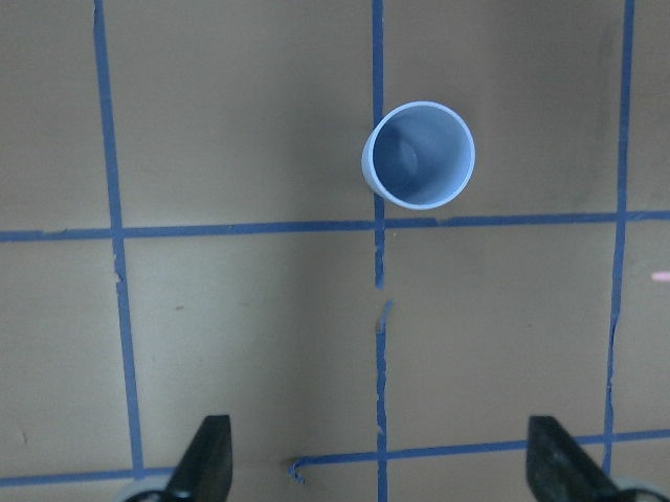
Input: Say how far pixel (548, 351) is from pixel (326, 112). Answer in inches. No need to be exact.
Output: Approx. 13 inches.
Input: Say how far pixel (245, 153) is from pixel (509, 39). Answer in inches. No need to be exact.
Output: Approx. 11 inches.
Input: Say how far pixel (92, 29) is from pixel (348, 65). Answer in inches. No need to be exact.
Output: Approx. 9 inches.
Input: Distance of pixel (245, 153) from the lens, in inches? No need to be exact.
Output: Approx. 17 inches.
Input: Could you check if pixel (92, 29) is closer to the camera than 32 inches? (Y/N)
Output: Y.
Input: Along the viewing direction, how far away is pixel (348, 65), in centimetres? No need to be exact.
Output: Approx. 44 centimetres.
